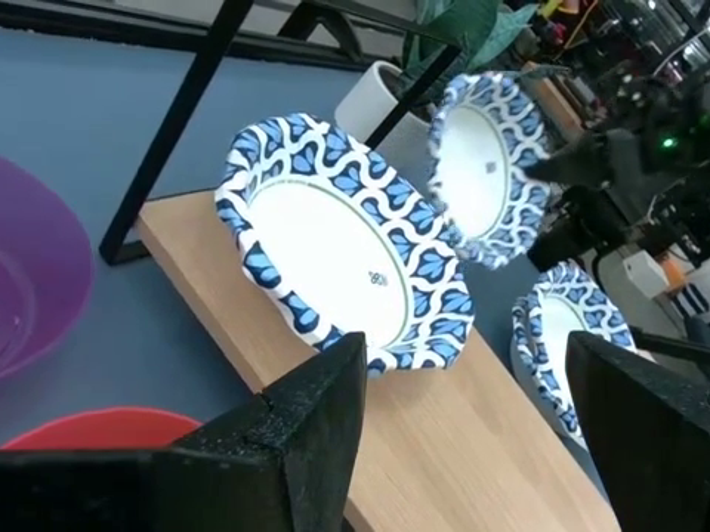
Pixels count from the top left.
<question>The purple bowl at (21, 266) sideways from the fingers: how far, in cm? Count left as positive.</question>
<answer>21.3</answer>
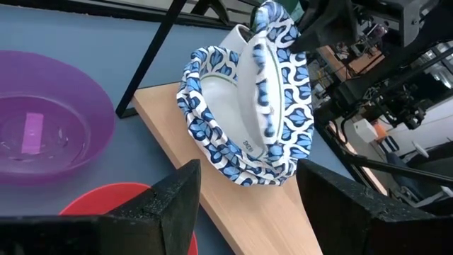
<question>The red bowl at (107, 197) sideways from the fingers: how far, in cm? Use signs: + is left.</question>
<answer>11.4</answer>
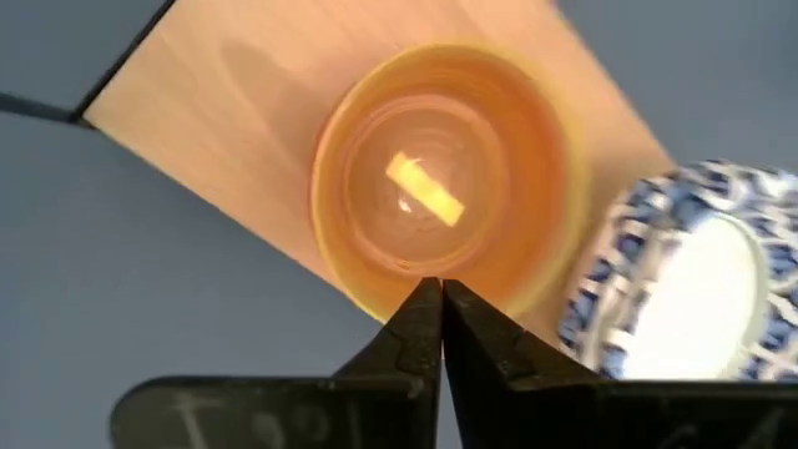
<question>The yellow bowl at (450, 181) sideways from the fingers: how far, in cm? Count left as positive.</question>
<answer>-1.5</answer>
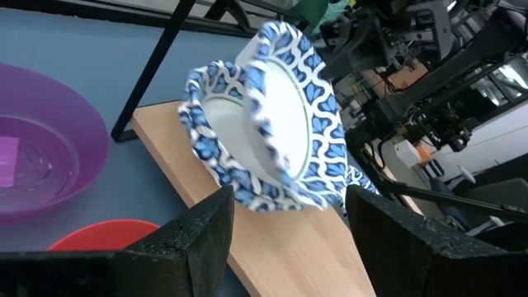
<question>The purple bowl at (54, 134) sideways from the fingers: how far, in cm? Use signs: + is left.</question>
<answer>20.8</answer>
